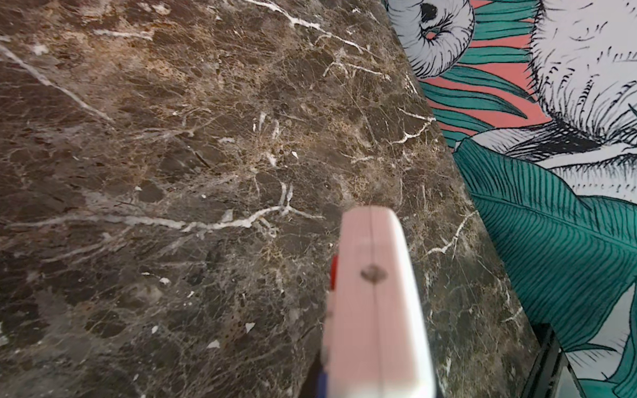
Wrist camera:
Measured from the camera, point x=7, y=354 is 21.3 centimetres away.
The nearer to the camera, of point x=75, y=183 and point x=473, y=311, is point x=75, y=183.
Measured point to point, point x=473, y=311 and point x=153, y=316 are 40.7 centimetres apart.
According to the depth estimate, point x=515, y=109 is 58.8 centimetres from the camera.
